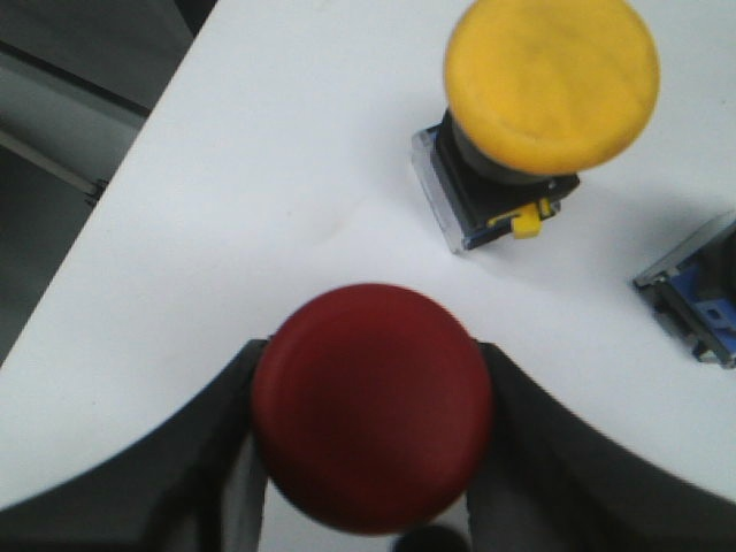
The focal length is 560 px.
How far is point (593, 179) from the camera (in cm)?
17.4
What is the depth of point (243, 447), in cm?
9.3
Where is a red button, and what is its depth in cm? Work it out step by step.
Location: (373, 405)
Edge pixels: (252, 409), (490, 409)
Size in pixels = 490 - 252 = 238 px
True size: about 3.9 cm
Depth = focal length * true size / size in pixels = 560 * 3.9 / 238 = 9.2 cm
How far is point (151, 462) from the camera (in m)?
0.073
